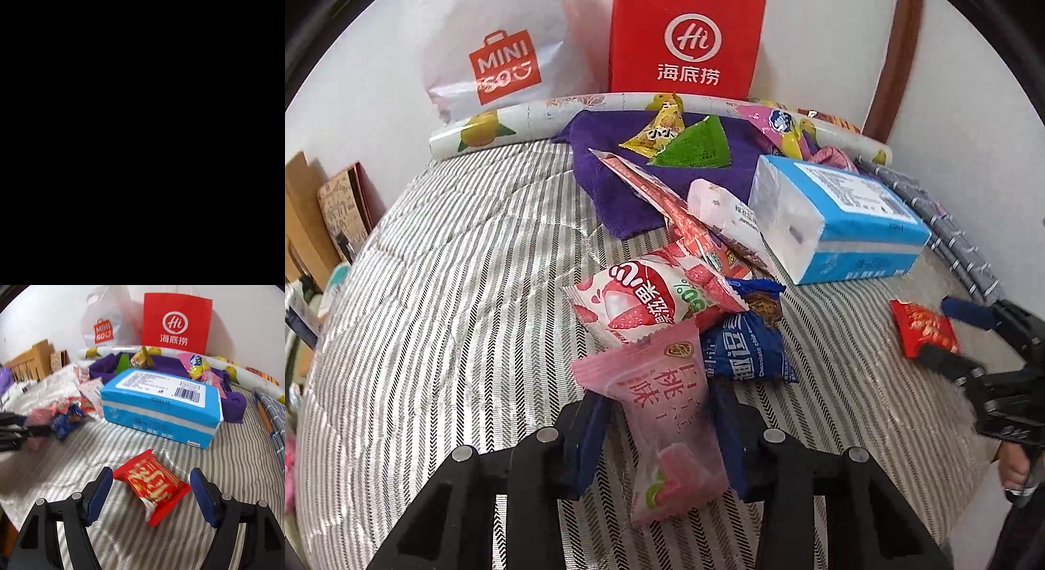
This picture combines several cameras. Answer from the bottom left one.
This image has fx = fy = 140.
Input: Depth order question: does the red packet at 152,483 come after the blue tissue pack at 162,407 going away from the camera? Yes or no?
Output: no
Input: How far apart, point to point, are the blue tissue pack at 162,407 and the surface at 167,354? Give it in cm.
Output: about 31 centimeters
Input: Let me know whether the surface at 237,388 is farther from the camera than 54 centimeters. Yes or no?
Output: no
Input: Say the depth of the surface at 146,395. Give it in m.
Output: about 0.15 meters
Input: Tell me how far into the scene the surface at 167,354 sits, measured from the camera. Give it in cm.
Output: about 37 centimeters
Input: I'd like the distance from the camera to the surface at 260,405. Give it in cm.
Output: about 25 centimeters
